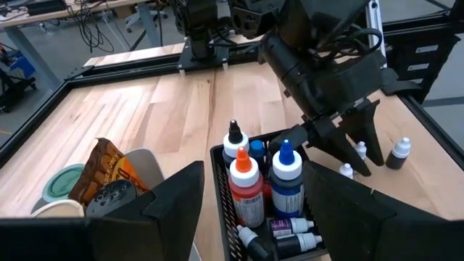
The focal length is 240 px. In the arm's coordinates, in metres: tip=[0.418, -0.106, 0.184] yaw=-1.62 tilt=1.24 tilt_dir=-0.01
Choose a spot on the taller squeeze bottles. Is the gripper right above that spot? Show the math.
Taller squeeze bottles: pixel (246, 185)
Going straight down, the gripper lands: below the image
Offset right in the image ≈ -0.010 m
Offset up in the image ≈ 0.066 m
Image right, in the arm's axes = (cos(yaw), sin(yaw)) = (cos(-1.62), sin(-1.62)) = (-0.049, -0.999)
Image up, in the arm's axes = (-sin(yaw), cos(yaw)) = (0.999, -0.049)
Move = offset right * image right + offset up * image up = -0.010 * (-0.049, -0.999) + 0.066 * (0.999, -0.049) = (0.066, 0.007) m
Goal = tip + move = (0.418, -0.106) + (0.066, 0.007) = (0.484, -0.099) m
Distance to move = sqrt(0.066^2 + 0.007^2) = 0.066 m
Lined up (within 0.02 m)? 0.066 >= 0.02, so no
